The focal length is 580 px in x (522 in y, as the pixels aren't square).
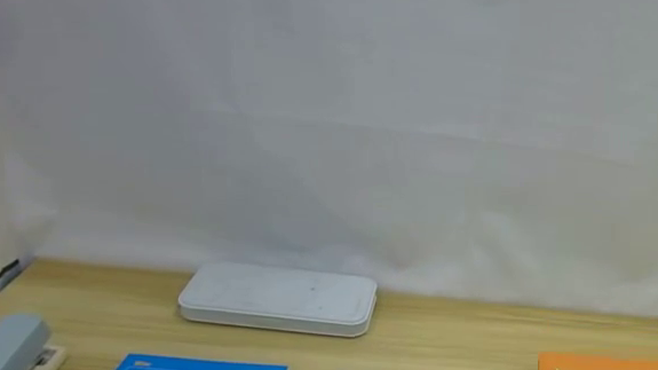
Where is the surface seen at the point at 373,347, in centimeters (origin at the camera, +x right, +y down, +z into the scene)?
(4.6, 19.5, 63.3)

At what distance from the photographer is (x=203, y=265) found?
2.421 ft

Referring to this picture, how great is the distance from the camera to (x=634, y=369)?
531 mm

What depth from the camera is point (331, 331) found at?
660 mm

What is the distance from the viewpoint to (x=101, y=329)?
27.08 inches

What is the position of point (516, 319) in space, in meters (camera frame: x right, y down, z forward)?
(0.223, 0.181, 0.673)

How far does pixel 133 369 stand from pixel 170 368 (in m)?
0.033

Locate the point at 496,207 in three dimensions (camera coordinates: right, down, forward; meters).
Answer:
(0.193, 0.028, 0.664)

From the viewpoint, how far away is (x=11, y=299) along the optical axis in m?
0.751

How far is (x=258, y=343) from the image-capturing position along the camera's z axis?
2.121ft

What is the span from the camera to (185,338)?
66.1cm

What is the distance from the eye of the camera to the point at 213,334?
0.665 m

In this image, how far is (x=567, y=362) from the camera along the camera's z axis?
0.568 metres

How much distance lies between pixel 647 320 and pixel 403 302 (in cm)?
31.6
